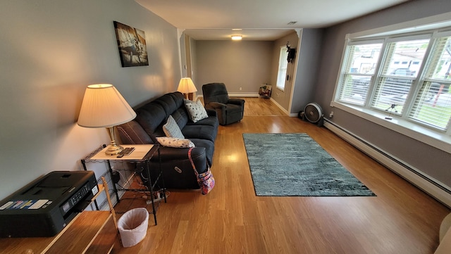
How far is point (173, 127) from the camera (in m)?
2.258
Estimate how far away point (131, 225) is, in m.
1.507
